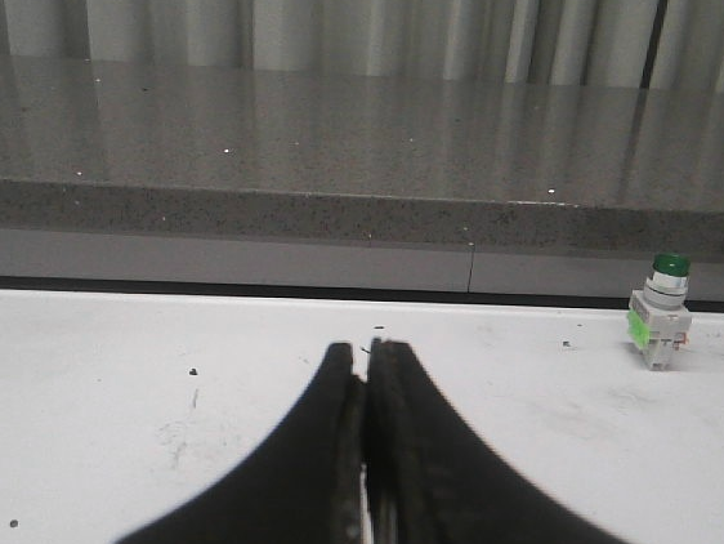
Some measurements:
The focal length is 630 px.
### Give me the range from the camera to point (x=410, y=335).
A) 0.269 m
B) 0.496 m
B) 0.496 m

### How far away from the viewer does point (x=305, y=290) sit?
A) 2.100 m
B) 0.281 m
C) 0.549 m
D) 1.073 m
C) 0.549 m

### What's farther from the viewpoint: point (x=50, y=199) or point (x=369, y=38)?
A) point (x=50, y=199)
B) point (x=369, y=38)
B) point (x=369, y=38)

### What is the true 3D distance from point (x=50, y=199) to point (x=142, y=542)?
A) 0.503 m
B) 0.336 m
A) 0.503 m

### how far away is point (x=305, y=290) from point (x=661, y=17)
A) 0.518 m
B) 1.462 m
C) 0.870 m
C) 0.870 m

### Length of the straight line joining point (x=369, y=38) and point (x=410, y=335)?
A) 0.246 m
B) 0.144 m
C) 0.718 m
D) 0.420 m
C) 0.718 m

